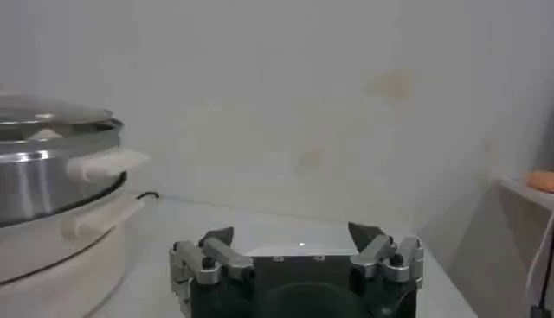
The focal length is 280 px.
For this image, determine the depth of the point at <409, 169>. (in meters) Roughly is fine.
0.61m

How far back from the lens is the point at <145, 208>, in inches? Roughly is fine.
25in

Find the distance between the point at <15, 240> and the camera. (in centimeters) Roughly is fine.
25cm

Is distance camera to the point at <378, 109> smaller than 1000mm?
yes

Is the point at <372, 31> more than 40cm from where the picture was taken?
yes

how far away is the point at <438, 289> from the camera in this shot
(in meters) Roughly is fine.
0.45m

